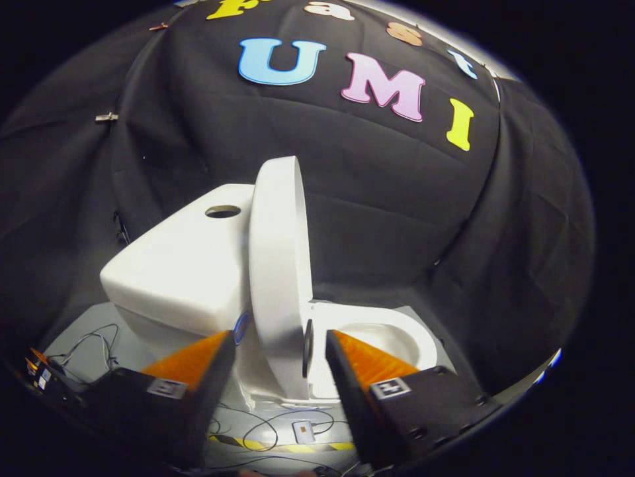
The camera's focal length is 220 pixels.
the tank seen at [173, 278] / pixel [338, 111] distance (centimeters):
77.6
